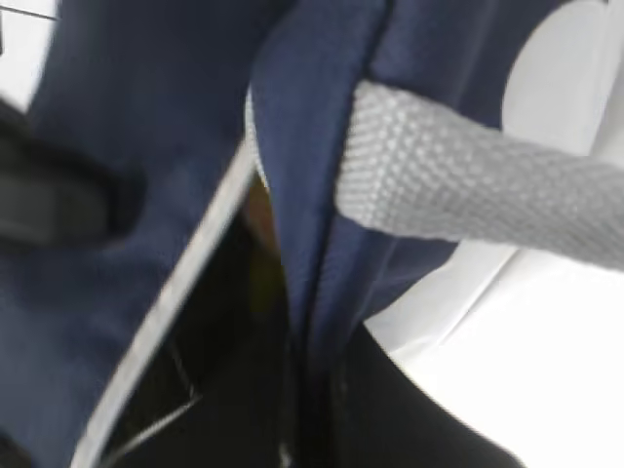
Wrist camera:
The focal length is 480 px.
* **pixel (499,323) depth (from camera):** 275 mm
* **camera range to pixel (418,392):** 74 mm
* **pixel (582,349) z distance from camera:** 248 mm
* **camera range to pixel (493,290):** 277 mm
